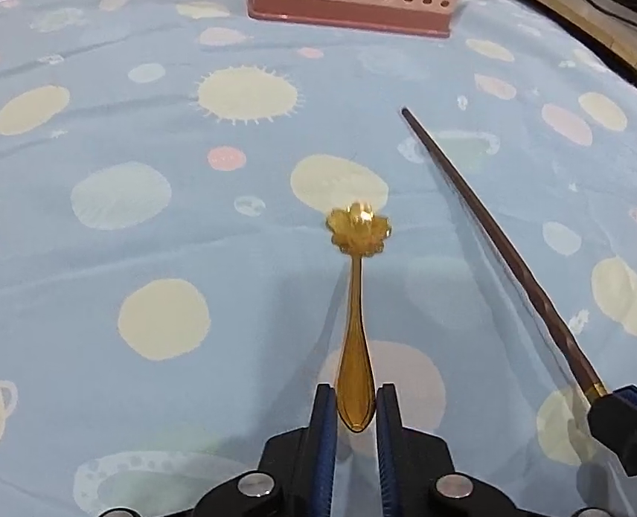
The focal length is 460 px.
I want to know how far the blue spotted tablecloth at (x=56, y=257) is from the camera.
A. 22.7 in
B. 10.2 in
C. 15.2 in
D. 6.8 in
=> D.
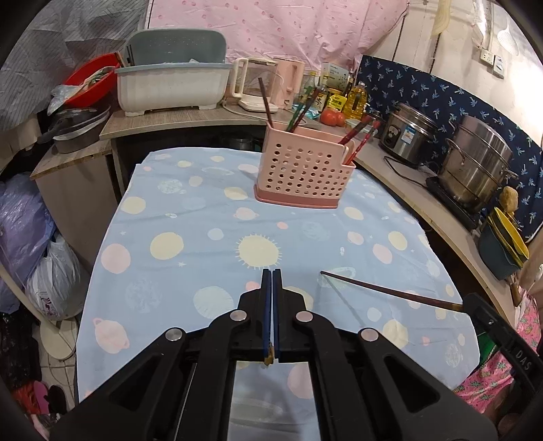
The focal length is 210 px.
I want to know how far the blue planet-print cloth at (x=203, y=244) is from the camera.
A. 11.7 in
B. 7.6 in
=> A.
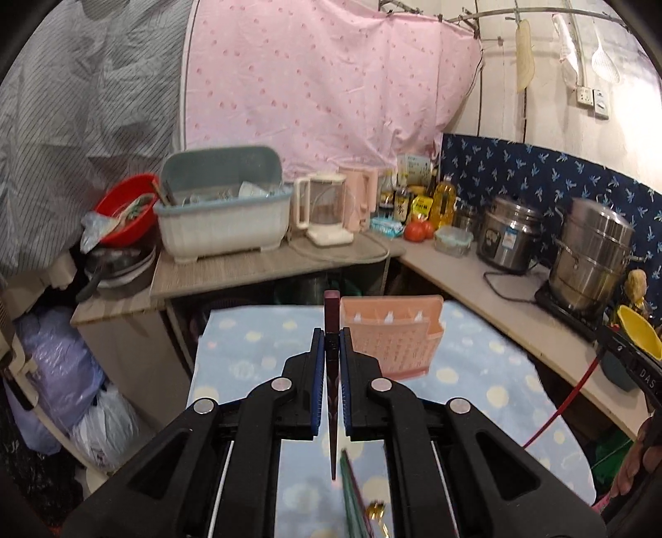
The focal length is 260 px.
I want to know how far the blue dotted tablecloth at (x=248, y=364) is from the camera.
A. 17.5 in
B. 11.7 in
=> A.
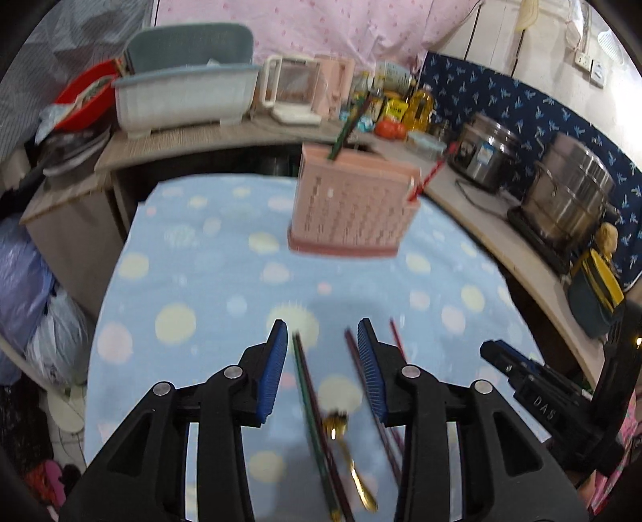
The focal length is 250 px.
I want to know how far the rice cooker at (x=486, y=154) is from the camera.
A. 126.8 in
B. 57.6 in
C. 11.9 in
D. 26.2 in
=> D.
